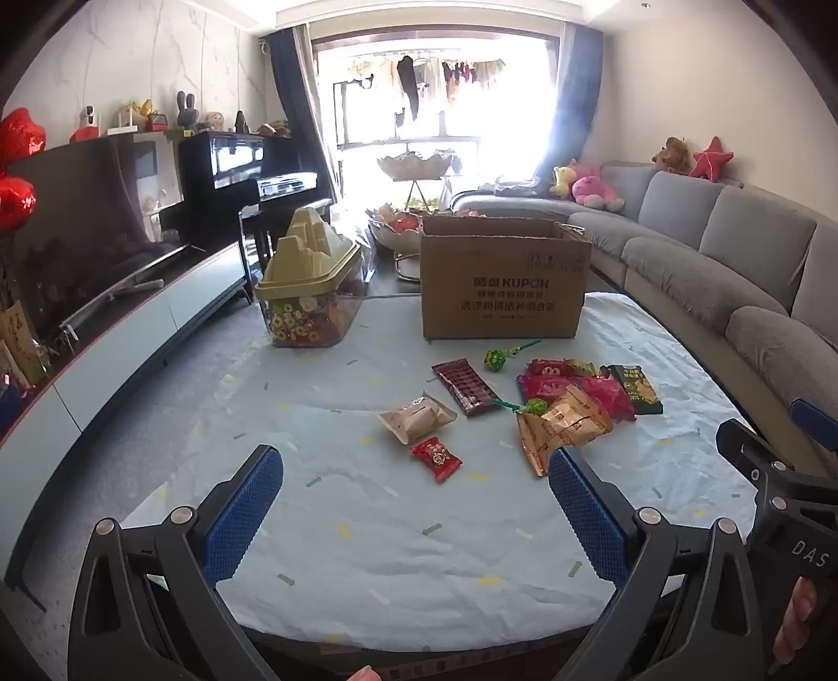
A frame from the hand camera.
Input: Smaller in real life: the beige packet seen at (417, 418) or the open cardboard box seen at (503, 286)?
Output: beige packet
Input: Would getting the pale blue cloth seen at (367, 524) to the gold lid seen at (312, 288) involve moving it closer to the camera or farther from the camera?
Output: farther
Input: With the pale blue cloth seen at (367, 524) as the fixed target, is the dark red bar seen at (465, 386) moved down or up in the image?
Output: down
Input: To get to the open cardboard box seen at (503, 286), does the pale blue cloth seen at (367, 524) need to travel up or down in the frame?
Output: up
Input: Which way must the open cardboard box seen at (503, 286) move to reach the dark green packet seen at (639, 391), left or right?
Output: right
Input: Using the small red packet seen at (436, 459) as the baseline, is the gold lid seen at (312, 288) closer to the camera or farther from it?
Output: farther
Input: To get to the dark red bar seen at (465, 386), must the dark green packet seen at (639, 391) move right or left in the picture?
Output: left
